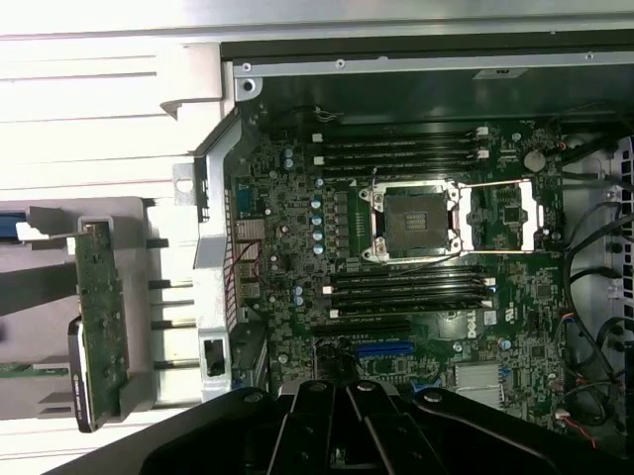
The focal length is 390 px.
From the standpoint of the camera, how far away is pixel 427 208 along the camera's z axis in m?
0.358

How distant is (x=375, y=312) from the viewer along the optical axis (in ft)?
1.181

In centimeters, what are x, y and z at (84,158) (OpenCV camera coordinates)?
(-22.1, -8.0, 37.0)

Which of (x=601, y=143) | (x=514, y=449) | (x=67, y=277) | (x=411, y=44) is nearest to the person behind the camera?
(x=514, y=449)

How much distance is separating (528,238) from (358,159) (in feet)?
0.519

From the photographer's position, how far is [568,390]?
370mm

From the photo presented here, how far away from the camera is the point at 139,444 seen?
79 millimetres

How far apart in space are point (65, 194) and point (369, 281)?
0.300 m

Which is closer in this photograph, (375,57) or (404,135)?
(375,57)

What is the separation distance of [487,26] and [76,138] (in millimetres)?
407

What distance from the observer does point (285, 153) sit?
0.349 m

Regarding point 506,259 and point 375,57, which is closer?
point 375,57

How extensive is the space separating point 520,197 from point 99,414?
384mm

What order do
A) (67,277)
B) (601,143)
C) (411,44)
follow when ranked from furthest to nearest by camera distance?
1. (601,143)
2. (67,277)
3. (411,44)

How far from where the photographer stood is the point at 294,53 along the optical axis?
206mm

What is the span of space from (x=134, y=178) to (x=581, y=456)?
38.6 centimetres

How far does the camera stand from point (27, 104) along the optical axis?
1.204 ft

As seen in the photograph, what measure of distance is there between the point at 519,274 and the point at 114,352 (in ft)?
1.222

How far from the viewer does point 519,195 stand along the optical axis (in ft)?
1.062

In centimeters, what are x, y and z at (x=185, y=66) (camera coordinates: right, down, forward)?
(-6.9, -9.3, 20.4)

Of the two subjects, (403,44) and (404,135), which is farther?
(404,135)

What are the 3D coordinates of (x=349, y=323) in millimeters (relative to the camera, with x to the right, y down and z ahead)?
(31, 75, 361)

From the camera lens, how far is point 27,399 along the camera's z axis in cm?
36.8
